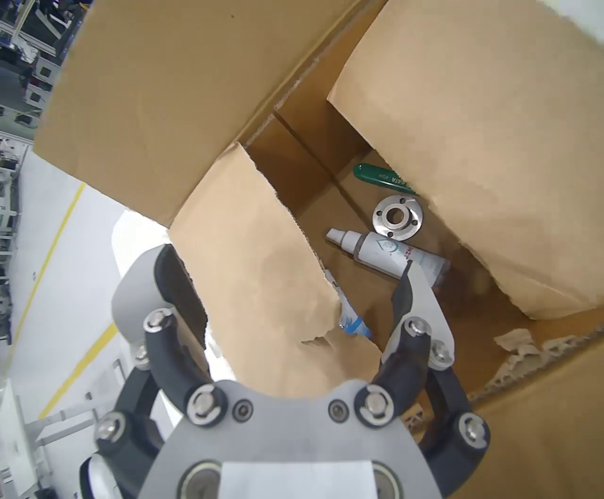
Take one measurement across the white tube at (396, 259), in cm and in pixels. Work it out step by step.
Real span ≈ 14.3 cm
Edge pixels: (326, 234), (443, 277)
Apparent span = √((443 - 326)² + (277 - 234)²) = 125 px
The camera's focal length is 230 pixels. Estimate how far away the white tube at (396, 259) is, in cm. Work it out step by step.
Depth = focal length · real span / apparent span = 230 · 14.3 / 125 = 26.3 cm
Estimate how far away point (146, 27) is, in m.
0.141
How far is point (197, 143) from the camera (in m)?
0.193
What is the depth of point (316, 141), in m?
0.246
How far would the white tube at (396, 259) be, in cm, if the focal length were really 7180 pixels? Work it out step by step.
Depth = focal length · real span / apparent span = 7180 · 14.3 / 125 = 821.4 cm
